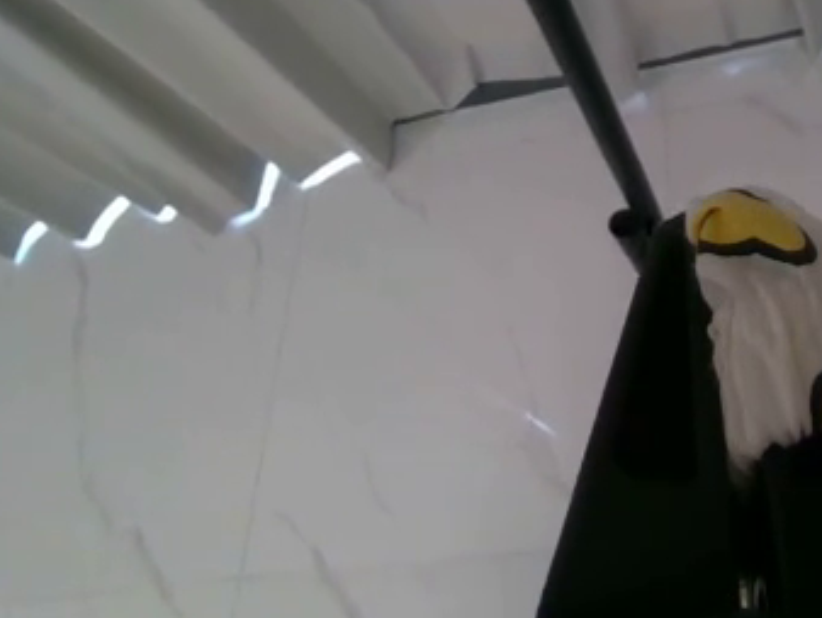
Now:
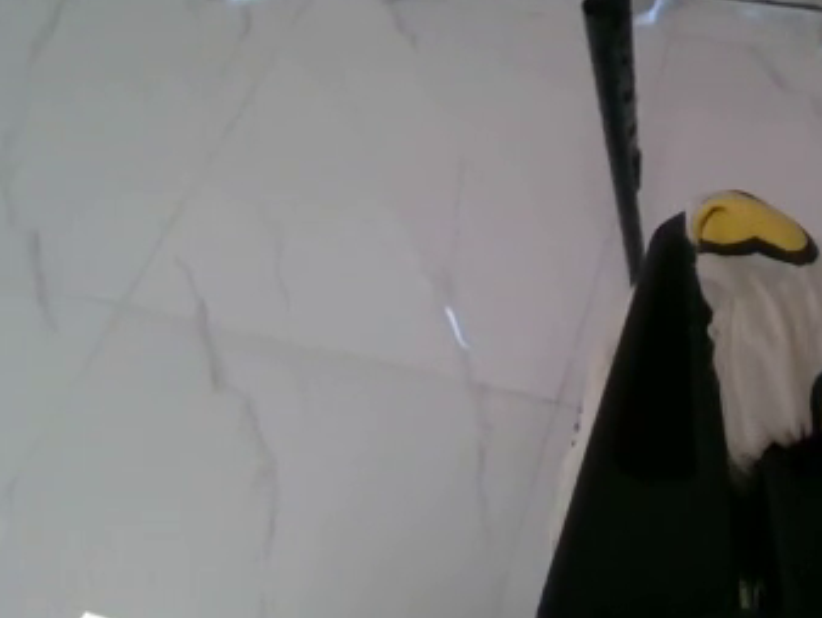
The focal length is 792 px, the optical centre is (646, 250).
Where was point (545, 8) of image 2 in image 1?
[533, 131]
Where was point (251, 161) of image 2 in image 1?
[309, 387]
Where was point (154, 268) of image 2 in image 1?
[256, 528]
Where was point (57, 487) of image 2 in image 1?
out of view
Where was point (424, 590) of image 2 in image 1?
out of view
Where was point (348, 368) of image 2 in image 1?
[476, 569]
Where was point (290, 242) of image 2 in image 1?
[374, 456]
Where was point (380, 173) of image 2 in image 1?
[435, 356]
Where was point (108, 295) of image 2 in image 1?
[222, 571]
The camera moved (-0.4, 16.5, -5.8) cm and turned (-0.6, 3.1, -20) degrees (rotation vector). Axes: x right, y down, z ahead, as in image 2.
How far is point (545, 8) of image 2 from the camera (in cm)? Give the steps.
Match in image 1: (533, 131)
Lens distortion: small
Without the rotation = (533, 131) rotated by (0.6, -3.1, 20) degrees = (539, 82)
Shift in y = 82 − 8 = 74 px
Pixels from centre = 82 − 250 = -168 px
Depth = (focal length × move down − pixels from centre × move ahead) ÷ shift = (792 × 16.5 − (-168) × (-5.8)) ÷ 74 = (13068 − 974.4) ÷ 74 = 12093.6 ÷ 74 = 163.4 cm
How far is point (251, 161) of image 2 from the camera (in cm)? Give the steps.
Match in image 1: (309, 387)
Lens distortion: small
Without the rotation = (309, 387) rotated by (0.6, -3.1, 20) degrees = (232, 248)
Shift in y = 248 − 161 = 87 px
Pixels from centre = 248 − 250 = -2 px
Depth = (focal length × move down − pixels from centre × move ahead) ÷ shift = (792 × 16.5 − (-2) × (-5.8)) ÷ 87 = (13068 − 11.6) ÷ 87 = 13056.4 ÷ 87 = 150.1 cm
